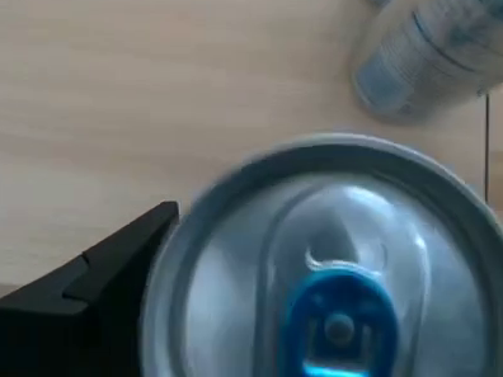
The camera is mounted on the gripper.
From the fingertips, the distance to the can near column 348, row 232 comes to 4.6 centimetres.
